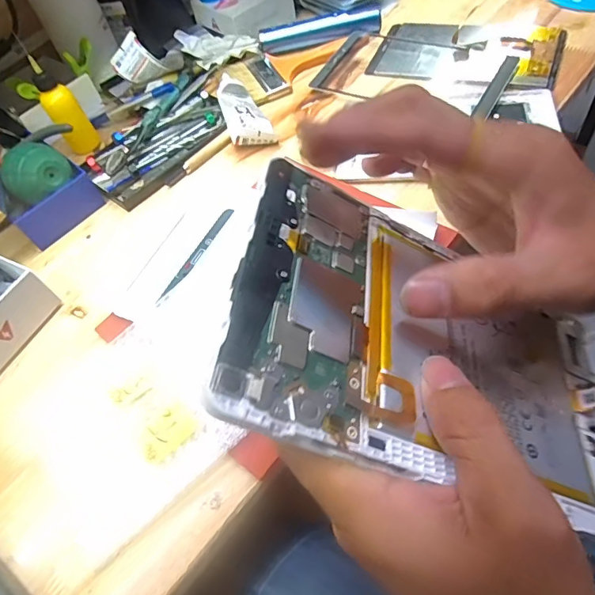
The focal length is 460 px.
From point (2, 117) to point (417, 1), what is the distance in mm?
534

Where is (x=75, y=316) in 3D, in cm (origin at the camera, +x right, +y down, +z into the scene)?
(-19.4, 1.6, 40.1)

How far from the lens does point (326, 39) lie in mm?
569

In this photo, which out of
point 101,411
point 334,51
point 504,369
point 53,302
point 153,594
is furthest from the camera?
point 334,51

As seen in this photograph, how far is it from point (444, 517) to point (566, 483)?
0.263 feet

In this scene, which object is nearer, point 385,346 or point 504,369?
point 385,346

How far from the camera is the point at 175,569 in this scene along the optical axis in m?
0.276

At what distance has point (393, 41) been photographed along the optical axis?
544 millimetres

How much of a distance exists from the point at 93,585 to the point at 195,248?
0.255m

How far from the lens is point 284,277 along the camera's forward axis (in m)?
0.169

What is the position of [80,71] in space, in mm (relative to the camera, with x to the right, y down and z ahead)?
(-257, -268, 544)

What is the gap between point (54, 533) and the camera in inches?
11.74

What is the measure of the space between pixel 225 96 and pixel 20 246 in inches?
10.41

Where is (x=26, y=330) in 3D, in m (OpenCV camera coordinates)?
(-0.227, 0.027, 0.384)

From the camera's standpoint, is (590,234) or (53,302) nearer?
(590,234)

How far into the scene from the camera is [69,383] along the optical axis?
360mm

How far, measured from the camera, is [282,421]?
140 mm

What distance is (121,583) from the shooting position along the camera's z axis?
27.6cm

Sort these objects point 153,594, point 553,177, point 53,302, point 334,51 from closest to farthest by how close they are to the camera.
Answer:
point 553,177 < point 153,594 < point 53,302 < point 334,51

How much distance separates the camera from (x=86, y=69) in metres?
0.546

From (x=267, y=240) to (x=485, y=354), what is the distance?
0.111m

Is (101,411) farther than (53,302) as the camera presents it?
No

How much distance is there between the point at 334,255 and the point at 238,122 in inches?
14.21
